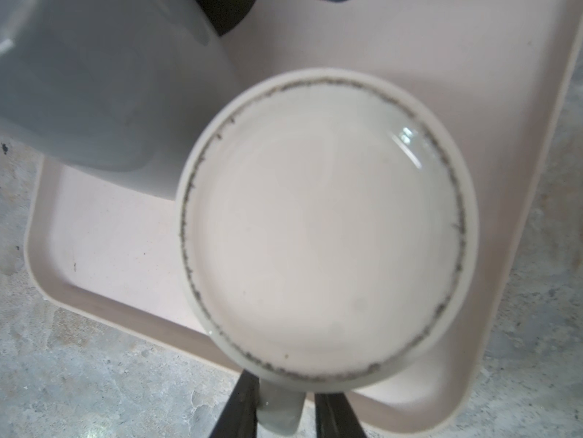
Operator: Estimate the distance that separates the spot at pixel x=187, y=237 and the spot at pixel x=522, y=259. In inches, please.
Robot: 6.6 inches
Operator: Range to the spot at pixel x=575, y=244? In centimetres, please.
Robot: 13.1 centimetres
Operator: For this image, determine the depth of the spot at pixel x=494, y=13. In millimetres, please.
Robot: 139 millimetres
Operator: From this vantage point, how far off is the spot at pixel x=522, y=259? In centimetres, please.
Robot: 13.4 centimetres
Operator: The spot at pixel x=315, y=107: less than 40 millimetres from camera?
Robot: no
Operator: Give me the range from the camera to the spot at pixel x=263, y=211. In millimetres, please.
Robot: 66 millimetres
